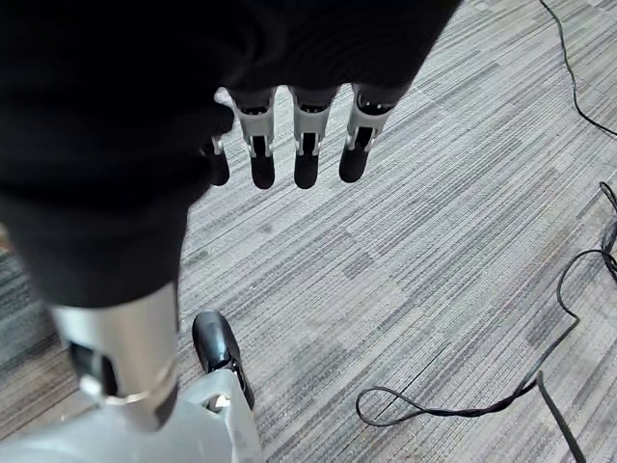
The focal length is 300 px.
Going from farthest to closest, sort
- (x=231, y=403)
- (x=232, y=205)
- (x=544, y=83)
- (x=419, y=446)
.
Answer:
(x=544, y=83) > (x=232, y=205) > (x=419, y=446) > (x=231, y=403)

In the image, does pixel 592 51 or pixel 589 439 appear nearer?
pixel 589 439

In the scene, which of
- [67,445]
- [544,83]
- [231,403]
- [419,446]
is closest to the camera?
[67,445]

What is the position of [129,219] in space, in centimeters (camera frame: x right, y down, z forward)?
(-3.7, -0.6, 6.4)

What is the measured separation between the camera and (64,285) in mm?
70

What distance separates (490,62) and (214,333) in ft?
3.82

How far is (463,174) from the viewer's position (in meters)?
0.80

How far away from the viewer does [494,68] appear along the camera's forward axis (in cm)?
97.0

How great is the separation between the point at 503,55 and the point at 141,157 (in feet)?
4.36

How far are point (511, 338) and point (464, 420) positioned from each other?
0.20 meters

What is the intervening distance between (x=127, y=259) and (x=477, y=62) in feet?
4.09

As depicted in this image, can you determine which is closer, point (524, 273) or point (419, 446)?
point (419, 446)

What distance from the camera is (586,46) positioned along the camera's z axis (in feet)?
3.55

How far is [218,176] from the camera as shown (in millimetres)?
182

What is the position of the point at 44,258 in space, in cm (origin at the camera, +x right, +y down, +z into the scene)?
(-5.5, 0.2, 6.5)

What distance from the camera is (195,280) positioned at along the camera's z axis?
2.047 feet

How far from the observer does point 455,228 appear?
733mm

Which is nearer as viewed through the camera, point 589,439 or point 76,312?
point 76,312

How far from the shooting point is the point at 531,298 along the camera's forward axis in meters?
0.69

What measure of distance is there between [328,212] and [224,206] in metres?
0.24

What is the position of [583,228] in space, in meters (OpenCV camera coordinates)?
(0.723, -0.053, 0.774)

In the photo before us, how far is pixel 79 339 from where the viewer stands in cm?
8.0

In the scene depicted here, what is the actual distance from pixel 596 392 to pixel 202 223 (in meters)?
0.91
